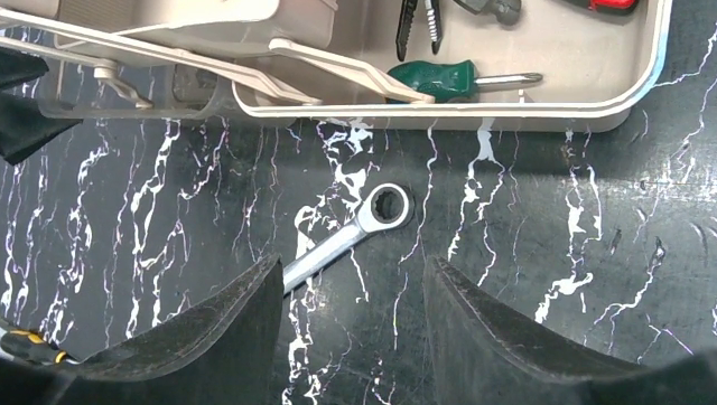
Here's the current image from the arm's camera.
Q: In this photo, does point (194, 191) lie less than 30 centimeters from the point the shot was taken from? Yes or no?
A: No
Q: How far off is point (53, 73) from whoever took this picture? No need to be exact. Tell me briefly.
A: It's 41 centimeters away.
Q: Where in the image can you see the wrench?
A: (353, 231)
